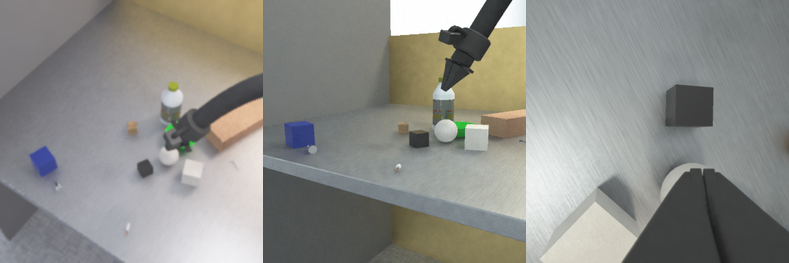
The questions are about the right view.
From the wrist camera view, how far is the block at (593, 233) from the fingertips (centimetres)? From the fingertips, the distance to the block at (593, 233) comes to 10.8 cm.
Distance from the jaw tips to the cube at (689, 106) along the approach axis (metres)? Measured along the approach axis, the fingertips are short of the cube at (689, 106) by 0.111 m.
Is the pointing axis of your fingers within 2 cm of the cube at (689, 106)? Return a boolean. true
